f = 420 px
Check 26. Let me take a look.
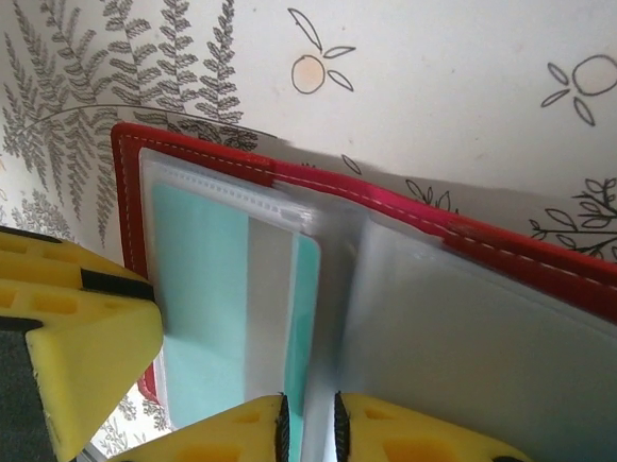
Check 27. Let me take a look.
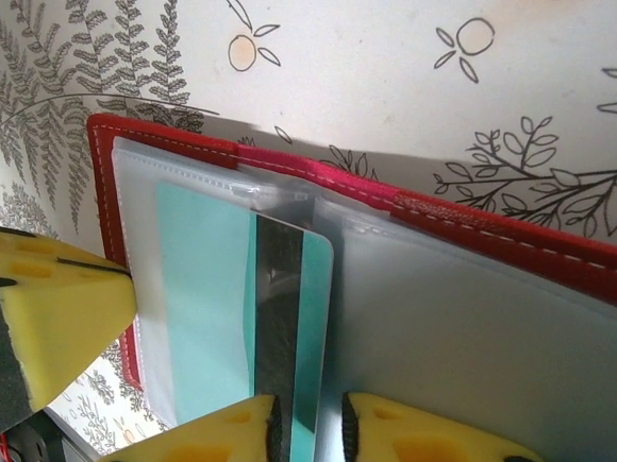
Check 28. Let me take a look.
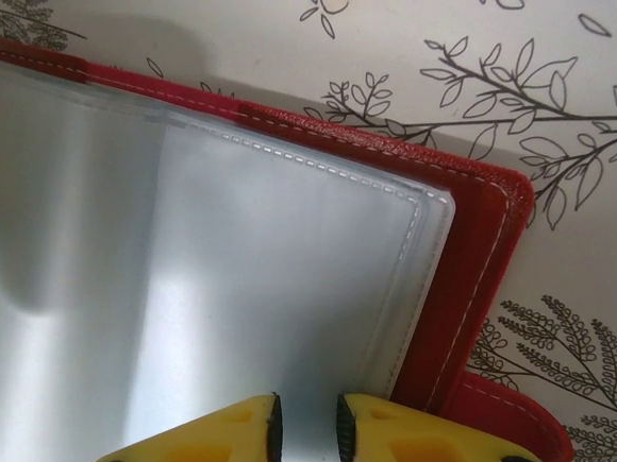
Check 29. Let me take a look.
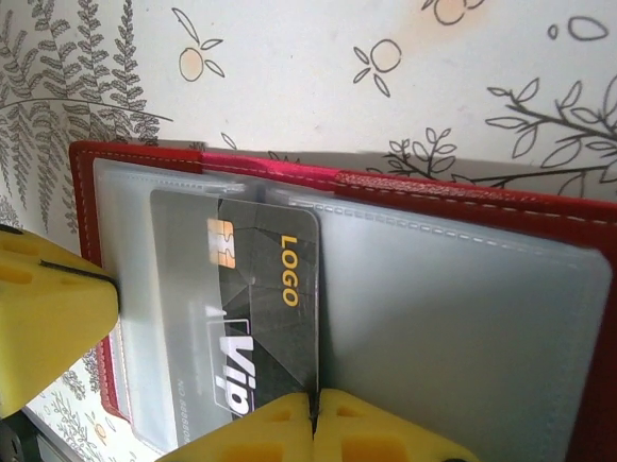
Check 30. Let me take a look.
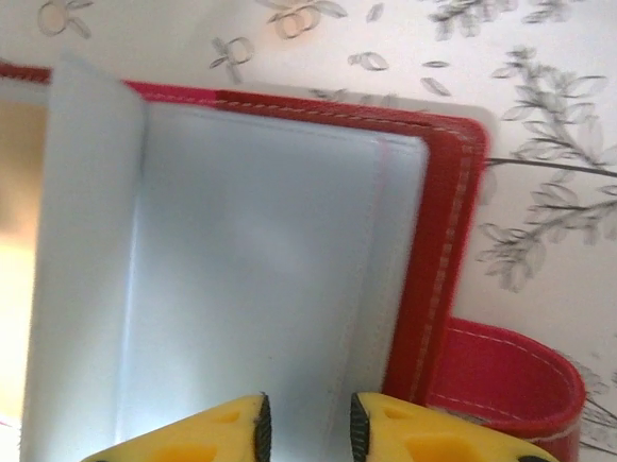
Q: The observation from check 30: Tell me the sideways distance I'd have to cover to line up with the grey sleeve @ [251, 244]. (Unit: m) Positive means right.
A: -0.014
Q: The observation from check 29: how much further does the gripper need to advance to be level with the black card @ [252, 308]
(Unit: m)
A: 0.013
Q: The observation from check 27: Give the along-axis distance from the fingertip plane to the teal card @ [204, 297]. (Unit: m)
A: 0.024
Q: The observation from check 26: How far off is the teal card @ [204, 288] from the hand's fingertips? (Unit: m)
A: 0.043
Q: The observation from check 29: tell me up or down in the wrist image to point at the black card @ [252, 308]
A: up
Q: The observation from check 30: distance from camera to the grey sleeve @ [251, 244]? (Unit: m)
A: 0.095
